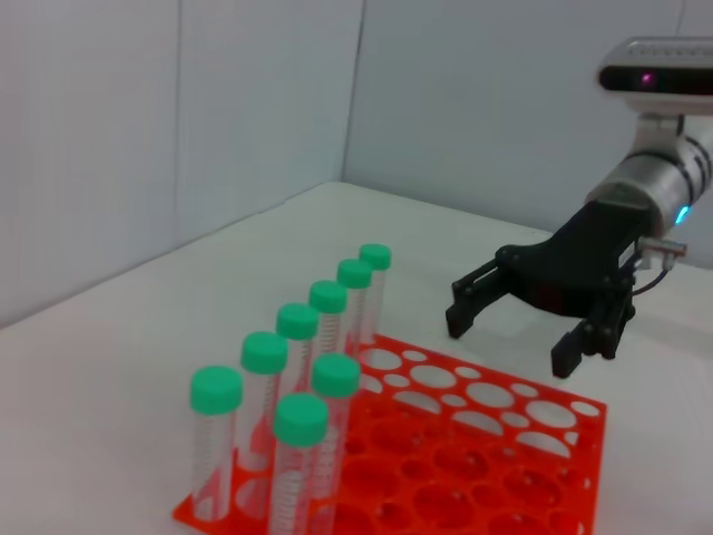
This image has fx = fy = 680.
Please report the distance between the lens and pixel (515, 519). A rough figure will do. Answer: 33 cm.
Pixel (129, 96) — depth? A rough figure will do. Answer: 57 cm.
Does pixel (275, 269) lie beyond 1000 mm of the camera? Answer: Nope.
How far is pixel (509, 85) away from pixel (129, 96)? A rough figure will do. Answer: 50 cm.
